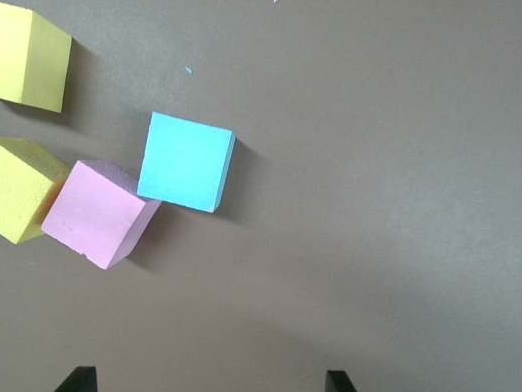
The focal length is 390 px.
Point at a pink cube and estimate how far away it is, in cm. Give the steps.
Position in the image: (100, 214)
Edge pixels: (75, 251), (125, 172)
Apparent span = sqrt((125 - 75)^2 + (251 - 172)^2) = 93 px
True span ≈ 7.7 cm
Depth = focal length * true span / apparent span = 390 * 7.7 / 93 = 32.3 cm
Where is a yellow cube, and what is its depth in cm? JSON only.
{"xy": [6, 186], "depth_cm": 29.0}
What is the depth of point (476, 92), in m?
0.318
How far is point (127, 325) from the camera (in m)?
0.376
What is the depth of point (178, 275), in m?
0.363
